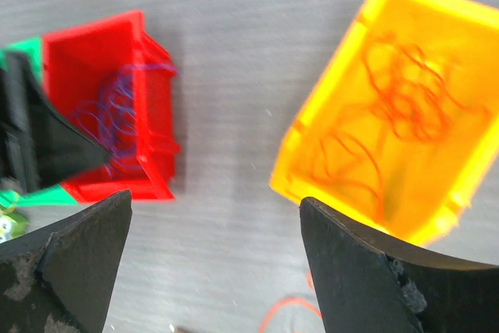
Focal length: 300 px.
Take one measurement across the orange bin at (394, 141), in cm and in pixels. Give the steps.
Real span ≈ 12.2 cm
Edge pixels: (329, 64), (492, 161)
Span in the image = √((492 − 329)² + (161 − 64)²) = 190 px
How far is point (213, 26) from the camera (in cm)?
33.7
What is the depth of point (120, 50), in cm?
33.4
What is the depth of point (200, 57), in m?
0.340
